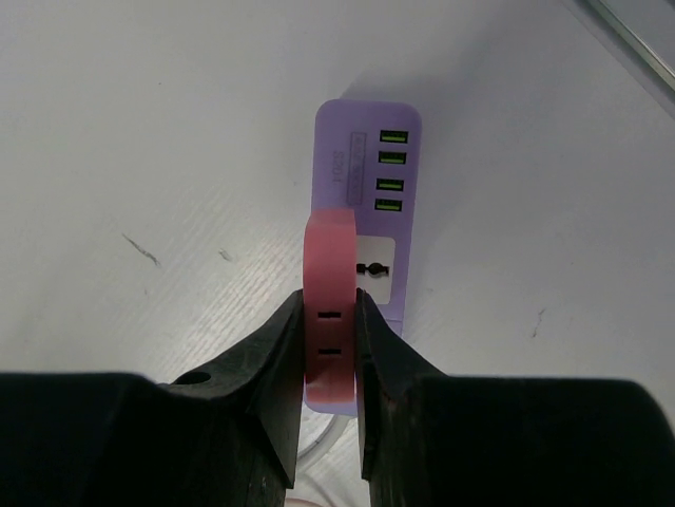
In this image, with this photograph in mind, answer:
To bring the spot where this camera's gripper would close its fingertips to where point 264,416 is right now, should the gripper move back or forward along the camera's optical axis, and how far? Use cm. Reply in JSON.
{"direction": "back", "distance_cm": 10.3}

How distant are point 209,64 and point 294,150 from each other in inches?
2.41

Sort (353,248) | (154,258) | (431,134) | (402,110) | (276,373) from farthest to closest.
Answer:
(154,258) > (431,134) > (402,110) > (353,248) > (276,373)

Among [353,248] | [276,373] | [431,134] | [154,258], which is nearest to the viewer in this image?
[276,373]

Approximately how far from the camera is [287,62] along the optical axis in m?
0.211

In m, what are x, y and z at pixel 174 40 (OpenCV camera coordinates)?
(-0.088, -0.108, 0.211)

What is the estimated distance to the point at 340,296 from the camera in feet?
0.436

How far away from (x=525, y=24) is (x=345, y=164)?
114 millimetres

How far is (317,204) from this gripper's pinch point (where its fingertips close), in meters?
0.065

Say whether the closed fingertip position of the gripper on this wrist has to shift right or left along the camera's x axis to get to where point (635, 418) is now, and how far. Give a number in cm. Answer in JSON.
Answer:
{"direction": "right", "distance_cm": 3.0}

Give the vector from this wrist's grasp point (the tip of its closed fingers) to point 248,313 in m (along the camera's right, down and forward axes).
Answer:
(-0.051, 0.017, 0.092)

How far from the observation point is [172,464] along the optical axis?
0.031 meters

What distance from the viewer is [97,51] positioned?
214mm

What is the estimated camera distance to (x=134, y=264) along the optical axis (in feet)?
0.780

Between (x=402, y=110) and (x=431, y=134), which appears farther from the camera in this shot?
(x=431, y=134)

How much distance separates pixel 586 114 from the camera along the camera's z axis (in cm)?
21.0

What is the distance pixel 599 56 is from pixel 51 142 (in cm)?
29.1

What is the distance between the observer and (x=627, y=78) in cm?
20.6

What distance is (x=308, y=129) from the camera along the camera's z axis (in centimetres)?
21.7

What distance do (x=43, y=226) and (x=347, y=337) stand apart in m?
0.223

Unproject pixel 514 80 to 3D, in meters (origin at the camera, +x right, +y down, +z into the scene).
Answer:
(0.085, -0.086, 0.208)

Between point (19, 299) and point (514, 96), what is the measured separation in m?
0.303

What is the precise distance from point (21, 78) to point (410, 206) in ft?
0.709

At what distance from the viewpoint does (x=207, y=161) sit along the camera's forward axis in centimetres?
22.3

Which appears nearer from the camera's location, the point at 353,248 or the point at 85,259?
the point at 353,248

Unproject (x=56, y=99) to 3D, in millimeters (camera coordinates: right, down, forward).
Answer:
(-155, -81, 220)
